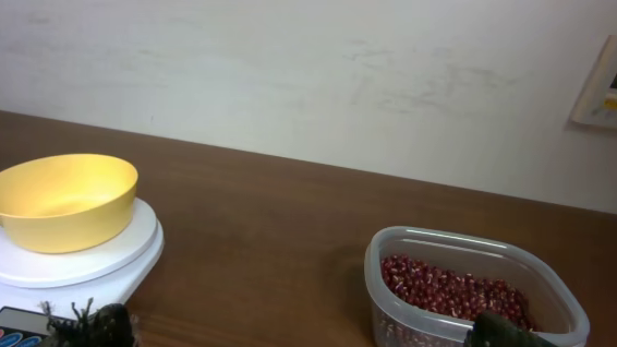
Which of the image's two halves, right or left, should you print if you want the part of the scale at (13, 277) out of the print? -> Right
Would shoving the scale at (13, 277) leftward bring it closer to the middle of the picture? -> No
